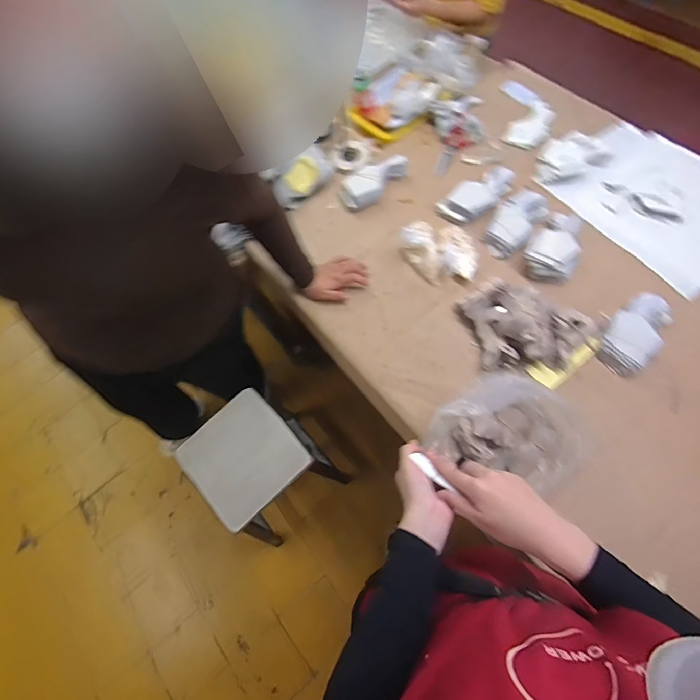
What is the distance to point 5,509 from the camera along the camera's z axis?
56.49 inches

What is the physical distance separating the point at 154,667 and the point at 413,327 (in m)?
1.316

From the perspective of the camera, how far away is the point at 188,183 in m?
0.753

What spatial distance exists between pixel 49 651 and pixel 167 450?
2.218 ft

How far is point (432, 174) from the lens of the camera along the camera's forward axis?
40.23 inches

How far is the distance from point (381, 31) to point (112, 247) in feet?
3.963

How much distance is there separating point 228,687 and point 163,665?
0.220 meters

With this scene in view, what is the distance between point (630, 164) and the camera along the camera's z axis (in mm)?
946

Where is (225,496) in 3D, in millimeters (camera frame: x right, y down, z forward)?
(-303, 357, 982)

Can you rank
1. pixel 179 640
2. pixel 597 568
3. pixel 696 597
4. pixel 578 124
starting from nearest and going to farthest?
pixel 597 568 → pixel 696 597 → pixel 578 124 → pixel 179 640

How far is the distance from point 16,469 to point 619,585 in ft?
6.278

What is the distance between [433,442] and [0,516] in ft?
5.241

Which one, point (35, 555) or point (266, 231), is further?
point (35, 555)

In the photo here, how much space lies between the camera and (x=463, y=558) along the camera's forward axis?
0.496 metres

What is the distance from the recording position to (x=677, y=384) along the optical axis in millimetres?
774

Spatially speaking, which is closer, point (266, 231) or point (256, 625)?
point (266, 231)

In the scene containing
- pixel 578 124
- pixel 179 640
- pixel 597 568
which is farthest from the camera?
pixel 179 640

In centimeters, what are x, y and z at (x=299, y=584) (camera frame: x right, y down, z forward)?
(-16.6, 77.4, 133.3)

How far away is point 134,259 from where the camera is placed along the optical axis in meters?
0.727

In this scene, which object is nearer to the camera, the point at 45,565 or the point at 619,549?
the point at 619,549

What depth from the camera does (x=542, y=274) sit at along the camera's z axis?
87.0cm

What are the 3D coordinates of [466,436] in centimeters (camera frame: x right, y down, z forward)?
(21.3, 15.9, 74.2)

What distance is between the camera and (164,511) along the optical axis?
142.9 centimetres
